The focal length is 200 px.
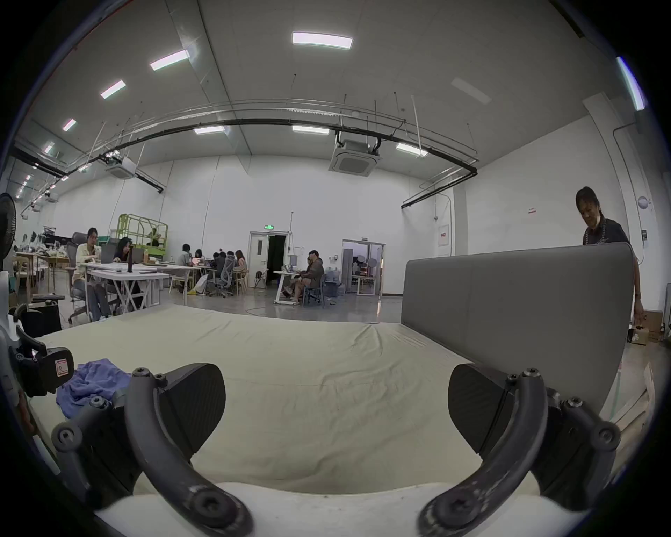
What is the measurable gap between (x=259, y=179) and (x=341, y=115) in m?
4.688

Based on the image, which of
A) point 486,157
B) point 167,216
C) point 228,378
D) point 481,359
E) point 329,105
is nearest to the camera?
point 228,378

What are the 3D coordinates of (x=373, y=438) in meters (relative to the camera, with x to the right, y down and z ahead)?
(0.090, 0.399, 0.349)

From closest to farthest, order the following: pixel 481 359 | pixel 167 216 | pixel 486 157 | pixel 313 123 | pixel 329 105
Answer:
pixel 481 359
pixel 313 123
pixel 329 105
pixel 486 157
pixel 167 216

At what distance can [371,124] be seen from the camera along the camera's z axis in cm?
465.7

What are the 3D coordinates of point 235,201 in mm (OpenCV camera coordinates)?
(-3808, -2557, 6695)

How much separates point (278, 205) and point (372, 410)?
7442 mm

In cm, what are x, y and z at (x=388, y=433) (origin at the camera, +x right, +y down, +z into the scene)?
(12.8, 40.1, 36.4)

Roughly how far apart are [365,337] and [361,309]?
12.381 feet

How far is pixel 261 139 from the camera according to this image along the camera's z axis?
578.8 cm

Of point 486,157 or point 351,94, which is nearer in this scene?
point 351,94

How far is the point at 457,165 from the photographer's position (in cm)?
601.8

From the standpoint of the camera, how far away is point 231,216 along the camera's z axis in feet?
21.901

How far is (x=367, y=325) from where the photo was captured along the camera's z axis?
1.410 metres

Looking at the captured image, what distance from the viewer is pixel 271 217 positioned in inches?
274.02

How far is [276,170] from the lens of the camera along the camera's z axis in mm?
6955

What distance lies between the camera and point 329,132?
548.3 cm

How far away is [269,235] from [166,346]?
22.178ft

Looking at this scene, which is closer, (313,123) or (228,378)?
(228,378)

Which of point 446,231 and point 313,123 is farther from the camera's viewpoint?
point 446,231

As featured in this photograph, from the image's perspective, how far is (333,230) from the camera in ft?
24.155

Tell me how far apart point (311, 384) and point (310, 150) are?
7.756 m

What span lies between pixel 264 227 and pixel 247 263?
147.5 cm
